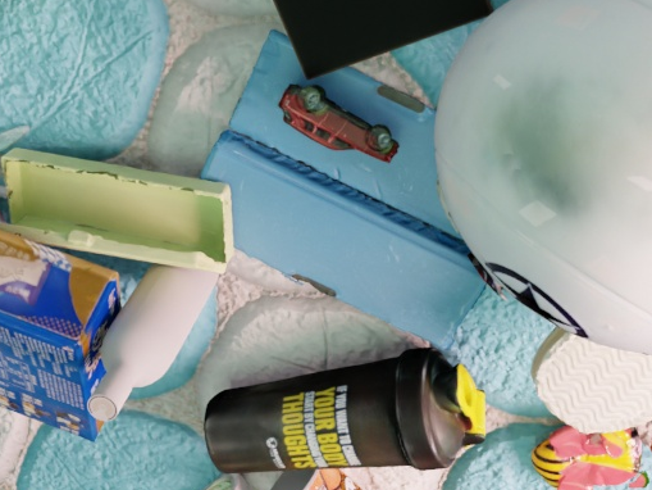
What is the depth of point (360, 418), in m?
0.893
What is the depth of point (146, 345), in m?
0.841
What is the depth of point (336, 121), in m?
0.814
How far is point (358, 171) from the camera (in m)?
0.856
